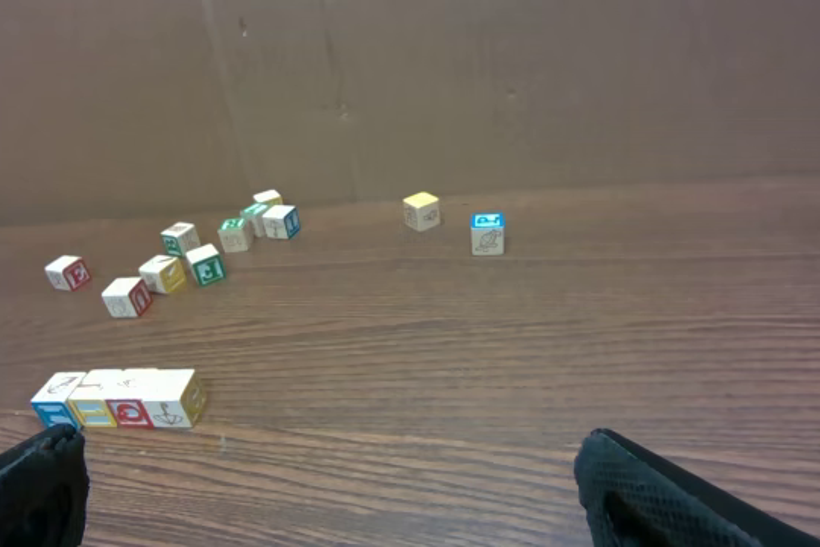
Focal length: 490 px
- you're the gripper. is the pale wooden cube located at <126, 297> less than 20 inches from your fingertips?
Options: No | Yes
- Yes
